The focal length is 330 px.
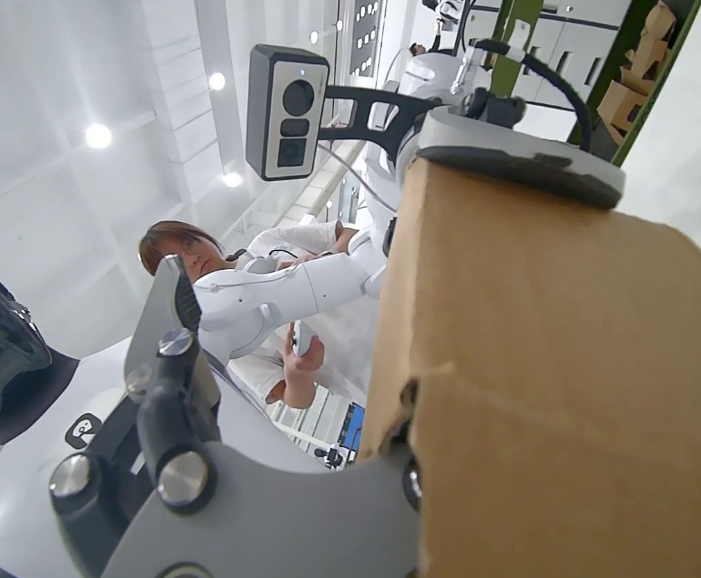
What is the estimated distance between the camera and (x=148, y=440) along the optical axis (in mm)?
68

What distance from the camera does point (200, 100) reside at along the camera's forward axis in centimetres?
388.9

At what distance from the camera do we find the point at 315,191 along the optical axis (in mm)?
6170

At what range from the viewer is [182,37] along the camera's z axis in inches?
133.20

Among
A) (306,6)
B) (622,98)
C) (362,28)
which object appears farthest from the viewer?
(362,28)

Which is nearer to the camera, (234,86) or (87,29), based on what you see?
(87,29)

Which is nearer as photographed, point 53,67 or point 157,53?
point 53,67

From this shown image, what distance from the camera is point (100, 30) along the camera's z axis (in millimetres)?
2776

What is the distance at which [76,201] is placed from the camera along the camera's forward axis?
10.371 feet

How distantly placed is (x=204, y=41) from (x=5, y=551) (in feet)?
17.033

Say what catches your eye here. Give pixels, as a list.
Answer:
- carton (572, 384)

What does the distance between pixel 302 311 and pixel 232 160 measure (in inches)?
191.46

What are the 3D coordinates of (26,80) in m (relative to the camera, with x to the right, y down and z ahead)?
(-2.956, -1.870, 2.412)

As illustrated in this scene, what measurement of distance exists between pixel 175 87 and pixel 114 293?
2.637m

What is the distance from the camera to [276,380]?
83.8 cm

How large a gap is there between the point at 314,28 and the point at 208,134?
112.41 inches

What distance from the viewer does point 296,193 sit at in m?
6.138

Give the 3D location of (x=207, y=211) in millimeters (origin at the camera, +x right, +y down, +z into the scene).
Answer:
(-2121, -1150, 4607)
